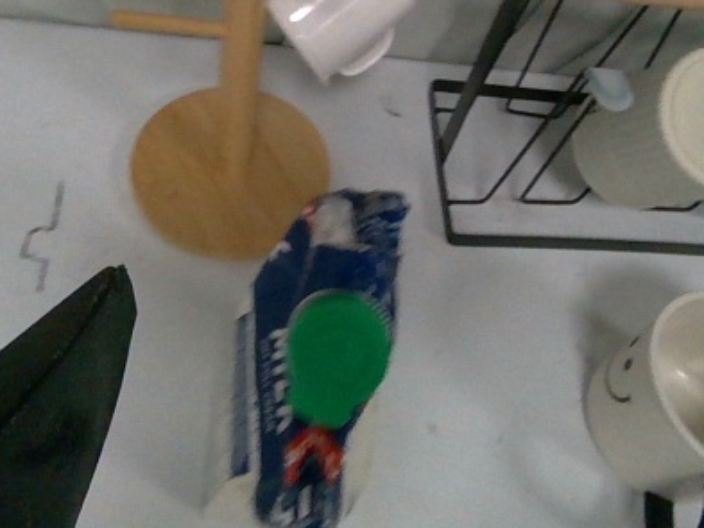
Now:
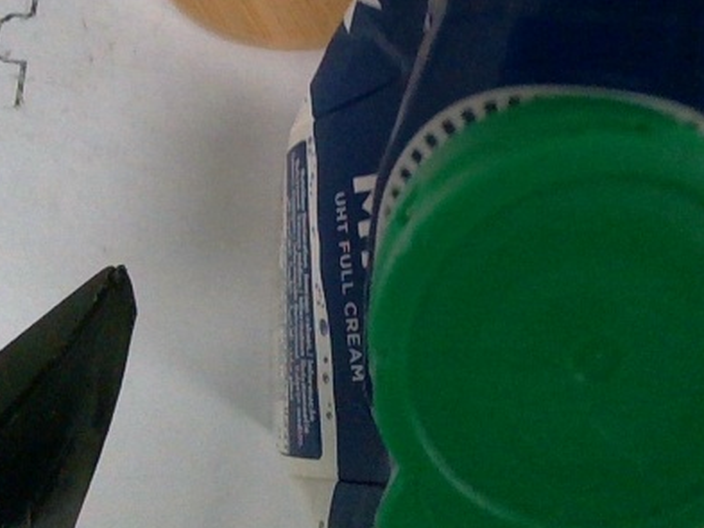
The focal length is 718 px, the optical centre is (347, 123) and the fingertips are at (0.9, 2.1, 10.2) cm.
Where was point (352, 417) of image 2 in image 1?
[269, 446]
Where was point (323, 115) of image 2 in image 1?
[259, 299]
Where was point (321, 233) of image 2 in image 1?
[256, 358]
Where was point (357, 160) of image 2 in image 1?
[274, 322]
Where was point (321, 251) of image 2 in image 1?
[255, 368]
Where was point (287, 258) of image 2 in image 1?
[235, 375]
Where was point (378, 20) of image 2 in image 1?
[288, 257]
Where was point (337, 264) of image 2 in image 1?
[263, 373]
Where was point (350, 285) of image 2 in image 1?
[269, 383]
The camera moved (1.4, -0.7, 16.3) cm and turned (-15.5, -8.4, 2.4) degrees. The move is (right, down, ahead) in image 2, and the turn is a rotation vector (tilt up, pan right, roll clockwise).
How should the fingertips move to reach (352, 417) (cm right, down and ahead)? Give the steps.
In image 1: (269, 446)
Lens distortion: small
Corrected for the turn = (269, 446) rotated by (15.5, 8.4, -2.4) degrees = (386, 233)
Shift in y = 233 - 417 = -184 px
Pixels from centre = 233 - 123 = 110 px
Depth = (focal length × move down - pixels from centre × move ahead) / shift = (718 × (-0.7) - 110 × 16.3) / (-184) = (-502.6 - 1793) / (-184) = -2295.6 / (-184) = 12.5 cm
Right of the camera = (x - centre x) × depth / focal length = (352 - 347) × 12.5 / 718 = 0.1 cm
Down from the camera = (y - centre y) × depth / focal length = (417 - 123) × 12.5 / 718 = 5.1 cm
Offset = (right, down, depth) - fingertips = (0.1, 5.1, 12.5) - (0.9, 2.1, 10.2) = (-0.8, 3.0, 2.3) cm
If I closed now, would that point be between the fingertips? no
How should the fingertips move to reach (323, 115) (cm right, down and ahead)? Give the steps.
In image 1: (259, 299)
Lens distortion: small
Corrected for the turn = (259, 299) rotated by (15.5, 8.4, -2.4) degrees = (369, 102)
Shift in x = 369 - 323 = 46 px
Pixels from centre = 369 - 347 = 22 px
Depth = (focal length × move right - pixels from centre × move ahead) / shift = (718 × 1.4 - 22 × 16.3) / 46 = (1005.2 - 358.6) / 46 = 646.6 / 46 = 14.1 cm
Right of the camera = (x - centre x) × depth / focal length = (323 - 347) × 14.1 / 718 = -0.5 cm
Down from the camera = (y - centre y) × depth / focal length = (115 - 123) × 14.1 / 718 = -0.2 cm
Offset = (right, down, depth) - fingertips = (-0.5, -0.2, 14.1) - (0.9, 2.1, 10.2) = (-1.4, -2.3, 3.9) cm
If I closed now, would that point be between the fingertips? no
